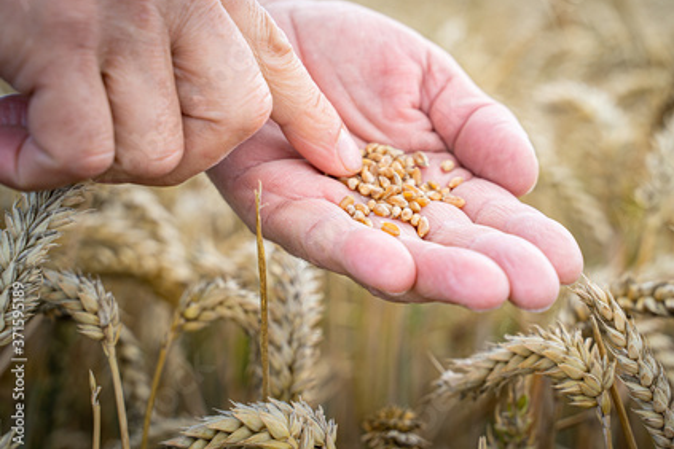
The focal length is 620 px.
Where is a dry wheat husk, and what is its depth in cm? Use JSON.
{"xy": [534, 359], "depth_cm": 23.6}
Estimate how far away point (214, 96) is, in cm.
25.3
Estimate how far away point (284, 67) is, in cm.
28.1
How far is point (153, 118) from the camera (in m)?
0.239
